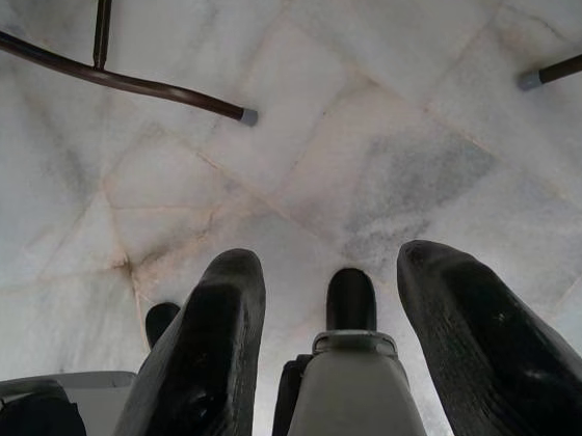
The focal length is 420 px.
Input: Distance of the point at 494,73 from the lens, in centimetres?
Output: about 63.5 centimetres
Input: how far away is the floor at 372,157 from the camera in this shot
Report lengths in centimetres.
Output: about 65.0 centimetres
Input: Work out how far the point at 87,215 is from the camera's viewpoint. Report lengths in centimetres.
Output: about 71.2 centimetres
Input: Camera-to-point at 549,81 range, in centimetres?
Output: about 59.7 centimetres
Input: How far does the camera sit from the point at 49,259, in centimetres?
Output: about 71.6 centimetres
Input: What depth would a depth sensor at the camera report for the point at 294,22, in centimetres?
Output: about 68.5 centimetres
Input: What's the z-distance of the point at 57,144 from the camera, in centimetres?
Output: about 73.6 centimetres
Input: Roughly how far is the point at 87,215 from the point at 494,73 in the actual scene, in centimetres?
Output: about 69.2 centimetres
